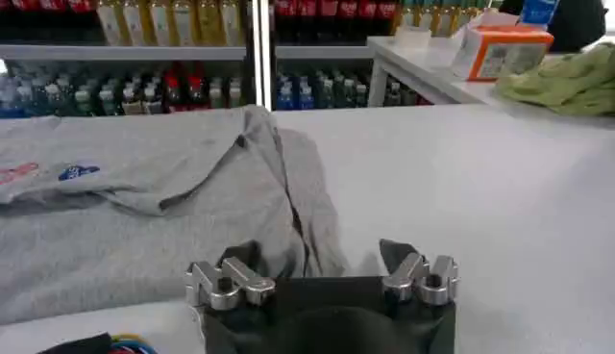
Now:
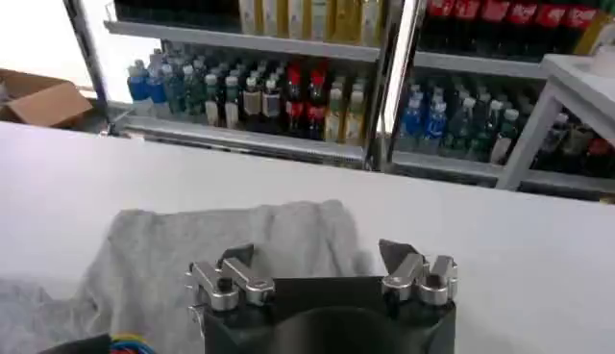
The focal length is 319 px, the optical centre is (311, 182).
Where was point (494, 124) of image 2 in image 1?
[351, 98]
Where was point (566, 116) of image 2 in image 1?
[398, 84]
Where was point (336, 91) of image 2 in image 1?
[215, 91]
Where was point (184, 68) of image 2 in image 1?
[48, 88]
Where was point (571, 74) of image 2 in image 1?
[386, 49]
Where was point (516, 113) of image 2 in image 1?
[364, 87]
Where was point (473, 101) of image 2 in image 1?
[331, 82]
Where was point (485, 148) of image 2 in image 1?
hidden
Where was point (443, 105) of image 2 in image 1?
[309, 89]
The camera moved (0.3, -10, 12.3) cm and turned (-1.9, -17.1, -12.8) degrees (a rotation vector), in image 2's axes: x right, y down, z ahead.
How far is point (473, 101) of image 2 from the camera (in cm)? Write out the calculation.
Same point in image 1: (331, 82)
Lens distortion: small
Corrected for the turn = (331, 82) rotated by (1.9, 17.1, 12.8) degrees = (457, 81)
Disparity in y = 81 − 101 = -20 px
Pixels from centre = 81 − 182 = -101 px
Depth = (focal length × move down − pixels from centre × move ahead) ÷ disparity = (319 × (-10) − (-101) × 12.3) ÷ (-20) = (-3190 − (-1242.3)) ÷ (-20) = -1947.7 ÷ (-20) = 97.4 cm
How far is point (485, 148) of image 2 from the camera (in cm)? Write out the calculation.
Same point in image 1: hidden, so can't triangulate
Estimated depth ≈ 105.4 cm
